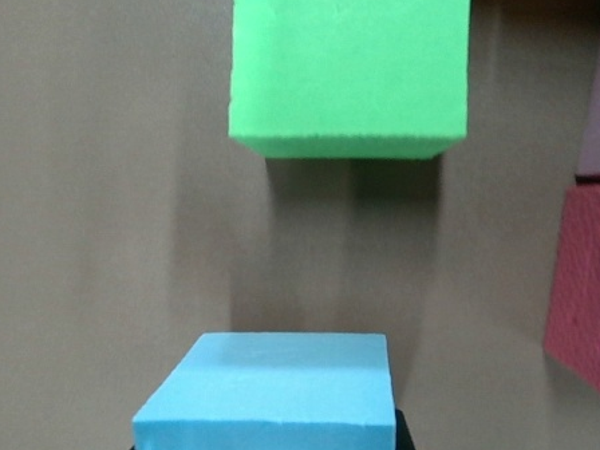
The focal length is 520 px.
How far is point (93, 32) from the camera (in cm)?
18.8
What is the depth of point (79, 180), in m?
0.195
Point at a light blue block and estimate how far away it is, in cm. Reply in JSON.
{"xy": [265, 437], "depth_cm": 11.3}
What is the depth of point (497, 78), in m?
0.181
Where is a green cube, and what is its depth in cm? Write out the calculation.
Position in the image: (352, 16)
Edges: (233, 43), (466, 43)
Apparent size = 466 − 233 = 233 px
True size ≈ 5.6 cm
Depth = focal length × true size ÷ apparent size = 520 × 5.6 ÷ 233 = 12.5 cm
